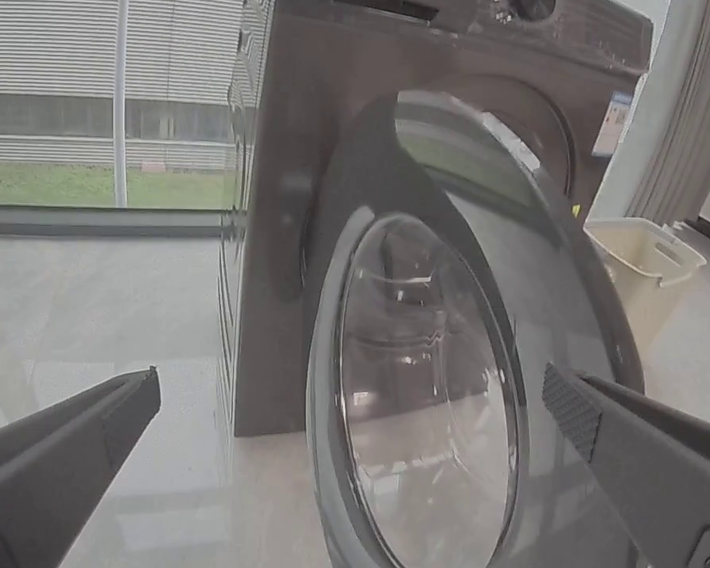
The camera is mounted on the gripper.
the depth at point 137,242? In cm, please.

Approximately 114.0cm.

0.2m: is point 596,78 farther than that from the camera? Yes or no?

Yes.

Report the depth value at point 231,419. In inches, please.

Approximately 29.6in.

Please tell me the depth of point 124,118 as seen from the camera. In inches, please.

Approximately 38.7in.

